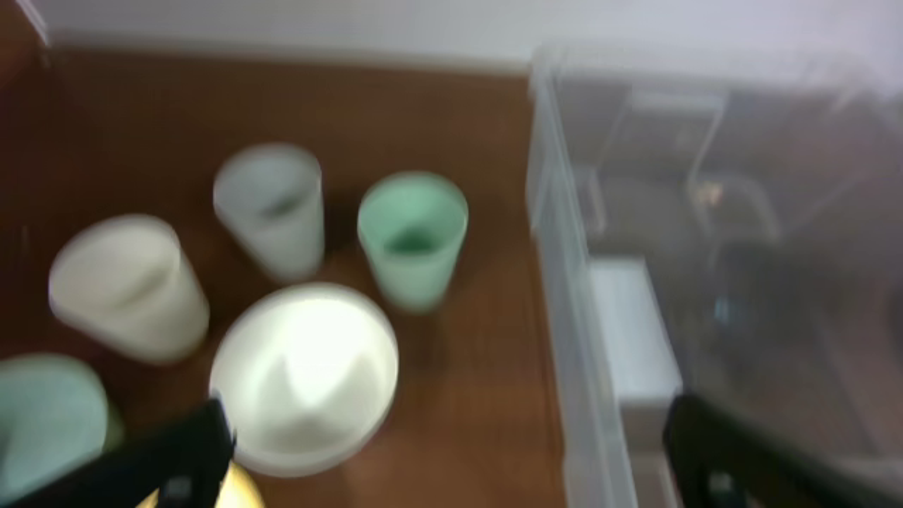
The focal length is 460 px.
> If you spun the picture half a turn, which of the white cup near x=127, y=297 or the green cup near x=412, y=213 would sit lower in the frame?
The green cup.
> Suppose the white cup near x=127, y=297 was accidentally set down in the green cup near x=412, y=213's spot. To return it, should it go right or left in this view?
Left.
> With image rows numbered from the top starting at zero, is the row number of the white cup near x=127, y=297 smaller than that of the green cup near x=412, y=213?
No.
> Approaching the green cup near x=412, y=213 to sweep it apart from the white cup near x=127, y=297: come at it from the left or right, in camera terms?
Left.
